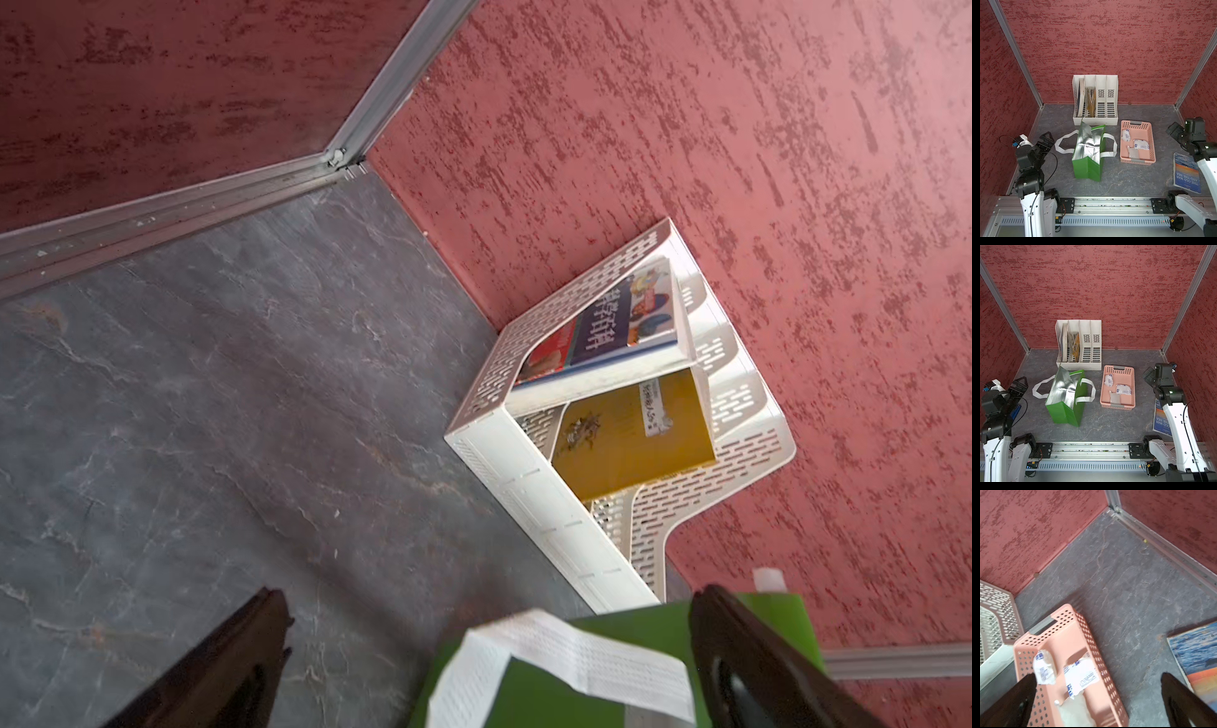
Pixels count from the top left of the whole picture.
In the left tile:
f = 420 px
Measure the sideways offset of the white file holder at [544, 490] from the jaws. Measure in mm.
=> 60 mm to the right
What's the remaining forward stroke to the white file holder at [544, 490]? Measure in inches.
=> Roughly 11.5 in
